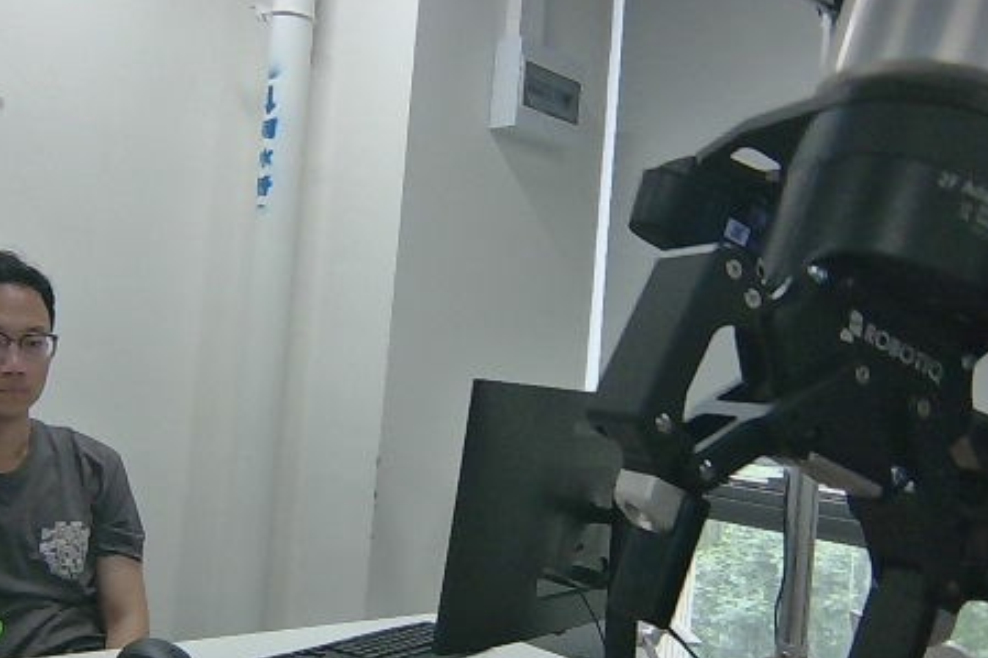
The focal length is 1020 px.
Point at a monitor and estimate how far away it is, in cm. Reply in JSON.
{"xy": [533, 549], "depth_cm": 126.8}
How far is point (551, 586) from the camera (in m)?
1.316
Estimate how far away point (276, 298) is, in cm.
277.4
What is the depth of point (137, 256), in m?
2.816
